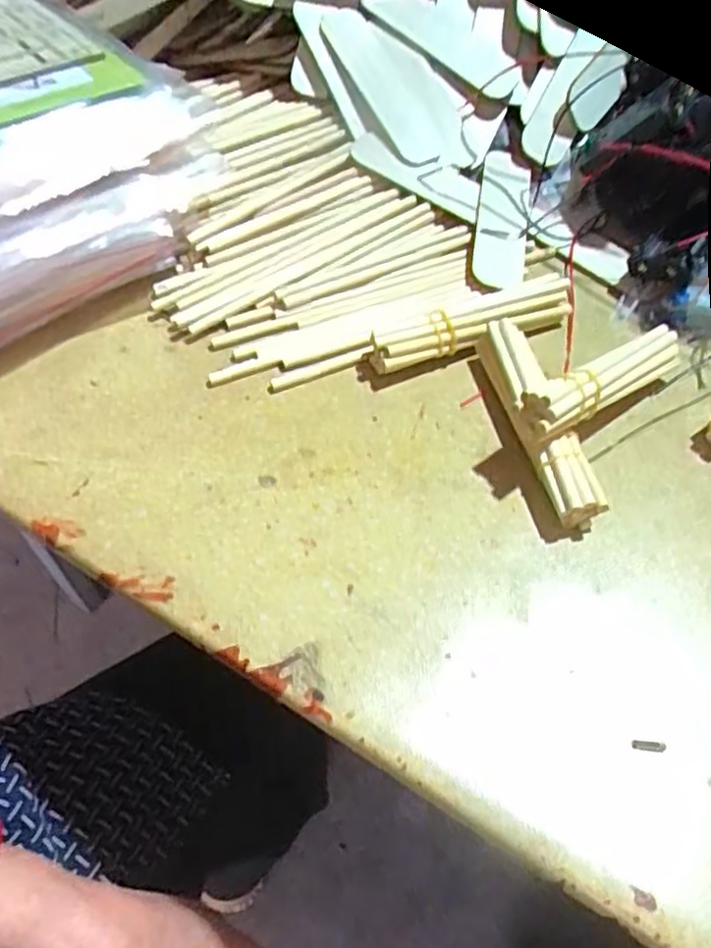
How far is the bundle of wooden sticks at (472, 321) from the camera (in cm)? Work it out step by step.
Edge pixels: (370, 354), (567, 295)
Real size ≈ 9.7 cm
Size in the image = √((567 − 370)² + (354 − 295)²) = 206 px
Focal length ≈ 680 px
Depth = focal length × real size ÷ size in the image = 680 × 9.7 ÷ 206 = 32.0 cm
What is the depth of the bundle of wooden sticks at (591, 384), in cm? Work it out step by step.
Edge pixels: (528, 422), (679, 341)
Real size ≈ 7.1 cm
Size in the image = √((679 − 528)² + (422 − 341)²) = 171 px
Depth = focal length × real size ÷ size in the image = 680 × 7.1 ÷ 171 = 28.2 cm
